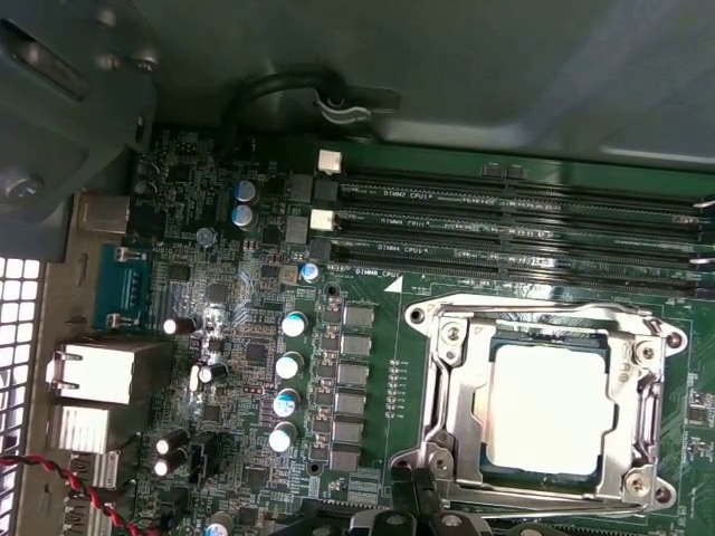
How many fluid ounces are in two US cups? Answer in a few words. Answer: 16 fluid ounces
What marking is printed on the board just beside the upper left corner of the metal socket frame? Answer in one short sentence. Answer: There is a solid white triangle printed there.
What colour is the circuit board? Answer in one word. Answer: Green
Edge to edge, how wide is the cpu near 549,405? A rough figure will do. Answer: Approx. 4 cm
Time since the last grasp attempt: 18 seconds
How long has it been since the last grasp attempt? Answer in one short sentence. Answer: It has been 18 seconds since the last grasp attempt.
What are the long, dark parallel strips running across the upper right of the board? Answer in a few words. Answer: Memory (DIMM) slots
